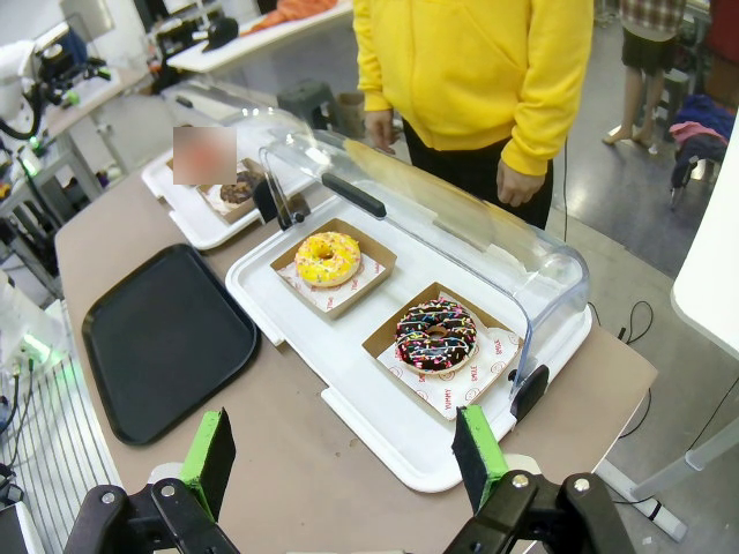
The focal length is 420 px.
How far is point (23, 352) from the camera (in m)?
0.74
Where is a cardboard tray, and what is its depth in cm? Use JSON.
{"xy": [371, 247], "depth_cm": 59.6}
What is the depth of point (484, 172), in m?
0.77
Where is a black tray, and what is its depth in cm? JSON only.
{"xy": [168, 337], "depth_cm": 59.5}
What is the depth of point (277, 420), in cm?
49.7
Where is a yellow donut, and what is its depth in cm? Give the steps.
Position in the image: (327, 260)
Edge pixels: (295, 264), (359, 254)
Apparent size = sqrt((359 - 295)^2 + (264 - 254)^2) = 65 px
Real size: about 8.9 cm
Depth = focal length * real size / apparent size = 420 * 8.9 / 65 = 57.5 cm
